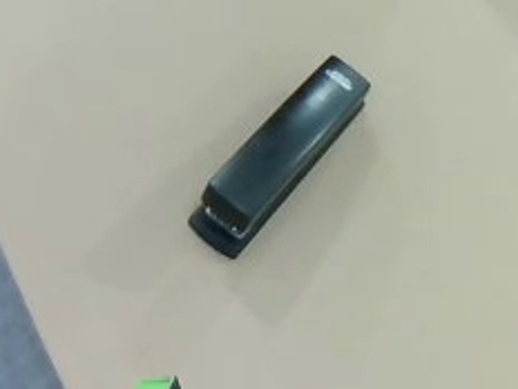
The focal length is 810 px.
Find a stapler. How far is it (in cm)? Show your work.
Location: (282, 155)
Edges: (205, 239), (351, 67)
Apparent span = sqrt((351 - 205)^2 + (239 - 67)^2) = 226 px
Real span ≈ 11.9 cm
Depth = focal length * real span / apparent span = 810 * 11.9 / 226 = 42.7 cm
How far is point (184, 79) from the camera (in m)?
0.46
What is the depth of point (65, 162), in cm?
42.8
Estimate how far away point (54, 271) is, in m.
0.41
